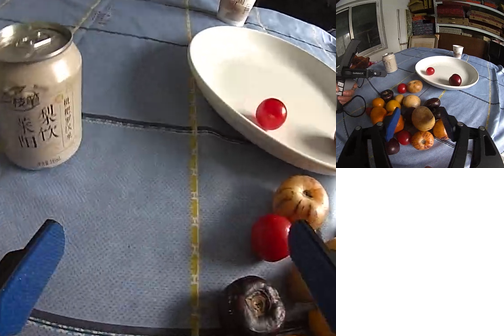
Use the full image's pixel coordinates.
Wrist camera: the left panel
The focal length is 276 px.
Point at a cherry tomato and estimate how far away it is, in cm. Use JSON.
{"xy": [271, 113], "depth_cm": 24.0}
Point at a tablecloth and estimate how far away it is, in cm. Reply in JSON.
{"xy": [112, 210], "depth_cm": 17.7}
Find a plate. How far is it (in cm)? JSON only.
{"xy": [224, 62], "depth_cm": 32.4}
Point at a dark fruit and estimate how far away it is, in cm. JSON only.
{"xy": [253, 308], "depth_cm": 13.1}
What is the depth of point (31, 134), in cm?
15.2
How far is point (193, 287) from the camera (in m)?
0.15
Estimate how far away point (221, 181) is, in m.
0.21
